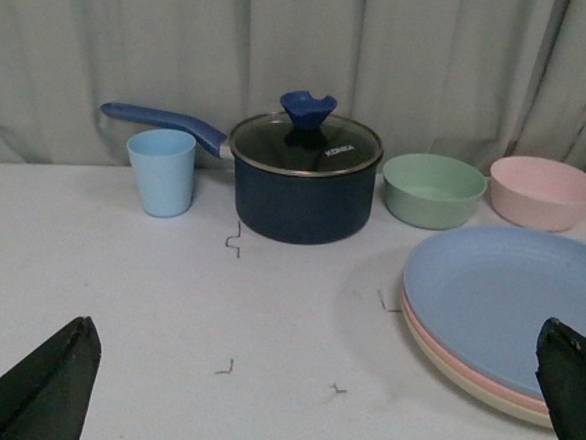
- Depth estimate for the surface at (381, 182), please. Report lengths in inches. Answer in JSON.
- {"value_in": 28.1}
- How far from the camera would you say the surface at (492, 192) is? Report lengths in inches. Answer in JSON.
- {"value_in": 26.4}
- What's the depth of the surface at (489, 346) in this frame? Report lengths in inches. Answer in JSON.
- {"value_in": 18.1}
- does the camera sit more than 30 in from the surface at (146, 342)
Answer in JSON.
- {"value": false}
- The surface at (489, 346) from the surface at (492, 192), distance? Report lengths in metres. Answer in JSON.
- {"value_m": 0.264}
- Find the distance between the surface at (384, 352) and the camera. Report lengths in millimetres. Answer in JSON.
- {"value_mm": 456}
